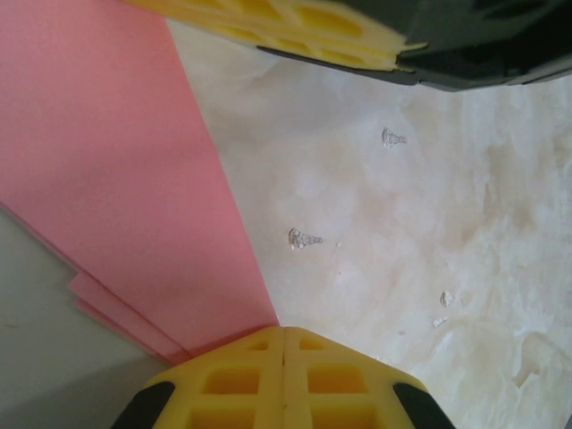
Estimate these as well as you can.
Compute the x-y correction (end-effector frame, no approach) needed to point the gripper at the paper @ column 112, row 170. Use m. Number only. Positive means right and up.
-0.035, +0.049
